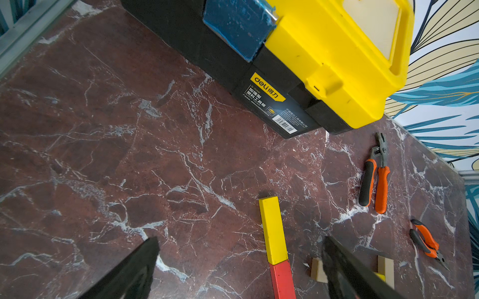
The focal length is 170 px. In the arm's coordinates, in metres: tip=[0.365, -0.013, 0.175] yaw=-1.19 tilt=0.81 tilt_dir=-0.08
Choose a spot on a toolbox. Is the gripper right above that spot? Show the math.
Toolbox: pixel (324, 51)
Where the gripper would land: (191, 214)
Gap right in the image ≈ 0.082 m
Gap up in the image ≈ 0.146 m
Image right, in the arm's axes = (cos(yaw), sin(yaw)) = (cos(-1.19), sin(-1.19)) = (0.372, -0.928)
Image up, in the arm's axes = (-sin(yaw), cos(yaw)) = (0.928, 0.372)
Move = gap right * image right + gap up * image up = 0.082 * (0.372, -0.928) + 0.146 * (0.928, 0.372) = (0.166, -0.022) m
Goal = tip + move = (0.365, -0.013) + (0.166, -0.022) = (0.531, -0.035) m
Length of the move = sqrt(0.166^2 + (-0.022)^2) = 0.167 m
Lined up (within 0.02 m)? 0.167 >= 0.02, so no
